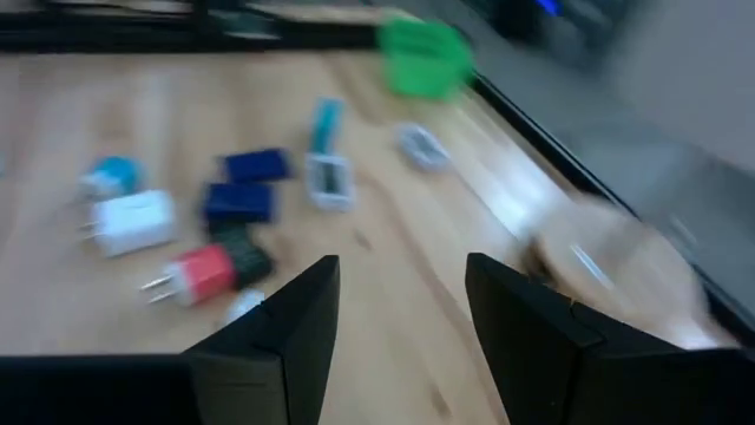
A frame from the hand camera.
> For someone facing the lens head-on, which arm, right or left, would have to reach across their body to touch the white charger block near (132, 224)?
left
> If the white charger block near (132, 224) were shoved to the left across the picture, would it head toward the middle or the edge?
the edge
